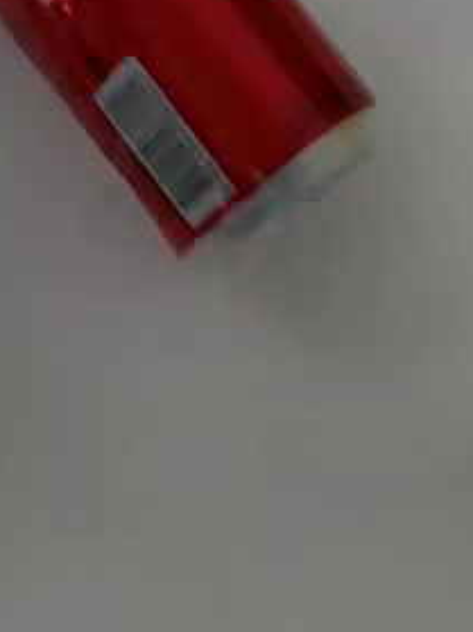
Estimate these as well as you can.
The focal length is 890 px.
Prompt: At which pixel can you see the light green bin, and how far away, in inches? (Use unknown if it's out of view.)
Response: unknown

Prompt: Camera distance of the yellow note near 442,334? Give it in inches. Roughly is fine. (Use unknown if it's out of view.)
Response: unknown

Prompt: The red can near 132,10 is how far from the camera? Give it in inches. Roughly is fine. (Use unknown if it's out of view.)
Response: Roughly 7 inches.

